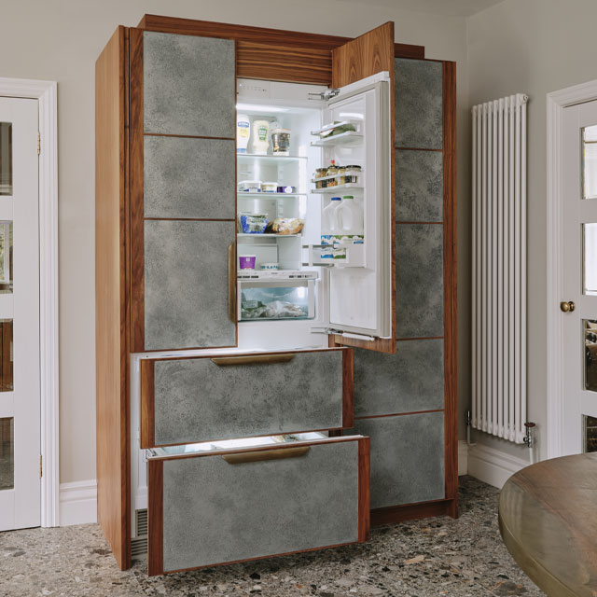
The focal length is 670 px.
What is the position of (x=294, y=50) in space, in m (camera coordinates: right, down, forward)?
(-0.02, -1.10, 2.97)

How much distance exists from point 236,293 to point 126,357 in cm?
52

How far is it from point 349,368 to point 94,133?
168cm

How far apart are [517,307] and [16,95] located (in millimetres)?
2734

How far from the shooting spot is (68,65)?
3.20 metres

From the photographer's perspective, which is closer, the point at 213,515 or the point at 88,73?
the point at 213,515

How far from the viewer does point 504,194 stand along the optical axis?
3662 millimetres

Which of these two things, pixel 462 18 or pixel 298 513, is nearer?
pixel 298 513

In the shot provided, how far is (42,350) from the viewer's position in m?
3.22

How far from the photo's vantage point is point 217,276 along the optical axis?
110 inches

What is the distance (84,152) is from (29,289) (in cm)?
71

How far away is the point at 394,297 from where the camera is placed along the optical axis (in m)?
2.72

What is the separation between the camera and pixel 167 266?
2721 millimetres

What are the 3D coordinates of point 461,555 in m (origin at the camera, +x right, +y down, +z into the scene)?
(0.71, 1.12, 2.90)

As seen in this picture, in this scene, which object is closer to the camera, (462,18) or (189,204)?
(189,204)

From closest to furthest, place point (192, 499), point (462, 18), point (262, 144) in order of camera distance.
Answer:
point (192, 499) → point (262, 144) → point (462, 18)

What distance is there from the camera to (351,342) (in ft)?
9.75

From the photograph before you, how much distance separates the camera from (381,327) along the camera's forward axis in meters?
2.76

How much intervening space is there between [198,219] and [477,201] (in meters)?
1.83

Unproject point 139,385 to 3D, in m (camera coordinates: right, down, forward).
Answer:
(-0.63, 0.35, 2.64)

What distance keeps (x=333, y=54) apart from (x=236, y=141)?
0.66 m

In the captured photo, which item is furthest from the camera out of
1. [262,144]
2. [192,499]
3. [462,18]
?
[462,18]

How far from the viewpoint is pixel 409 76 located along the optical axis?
3.14 metres
